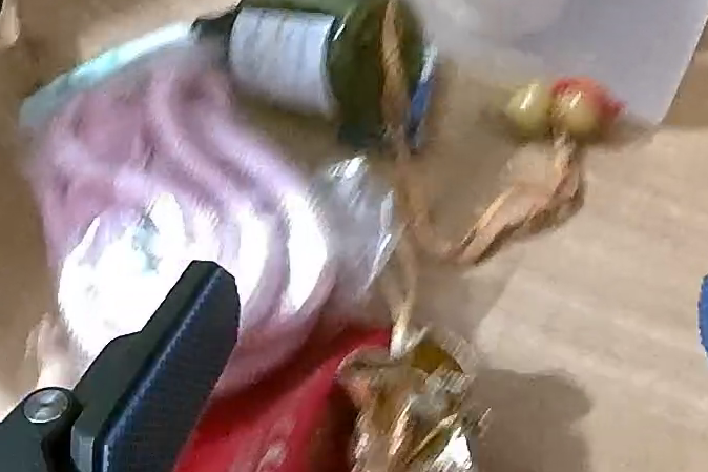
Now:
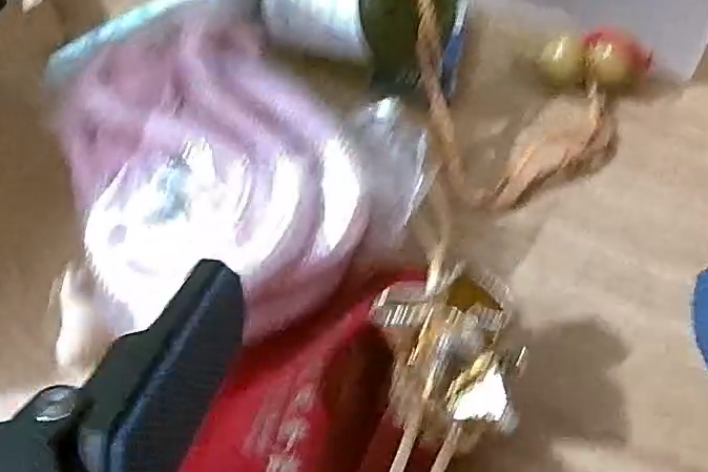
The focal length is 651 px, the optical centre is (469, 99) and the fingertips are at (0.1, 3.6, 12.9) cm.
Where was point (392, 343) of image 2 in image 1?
[359, 401]
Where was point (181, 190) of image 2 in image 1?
[152, 248]
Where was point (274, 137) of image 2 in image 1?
[242, 194]
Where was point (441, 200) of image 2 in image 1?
[408, 254]
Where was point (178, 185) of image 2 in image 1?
[148, 243]
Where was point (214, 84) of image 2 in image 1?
[184, 137]
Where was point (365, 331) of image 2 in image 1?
[332, 390]
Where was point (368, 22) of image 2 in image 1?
[334, 73]
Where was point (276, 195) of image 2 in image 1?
[244, 253]
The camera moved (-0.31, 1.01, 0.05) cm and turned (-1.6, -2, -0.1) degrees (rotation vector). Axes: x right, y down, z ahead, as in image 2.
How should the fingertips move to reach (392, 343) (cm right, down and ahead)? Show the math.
Match in image 1: (359, 401)
Lens distortion: too large to triangulate
Depth ≈ 13.0 cm
Right of the camera ≈ -1.6 cm
Down from the camera ≈ 5.2 cm
Offset = (right, down, depth) - fingertips = (-1.6, 5.2, 13.0) - (0.1, 3.6, 12.9) = (-1.7, 1.6, 0.1) cm
Between the fingers? maybe
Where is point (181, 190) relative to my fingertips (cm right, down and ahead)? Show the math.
Match in image 1: (152, 248)
Lens distortion: too large to triangulate
Depth ≈ 15.0 cm
Right of the camera ≈ -7.2 cm
Down from the camera ≈ 2.3 cm
Offset = (right, down, depth) - fingertips = (-7.2, 2.3, 15.0) - (0.1, 3.6, 12.9) = (-7.3, -1.3, 2.1) cm
Between the fingers? no
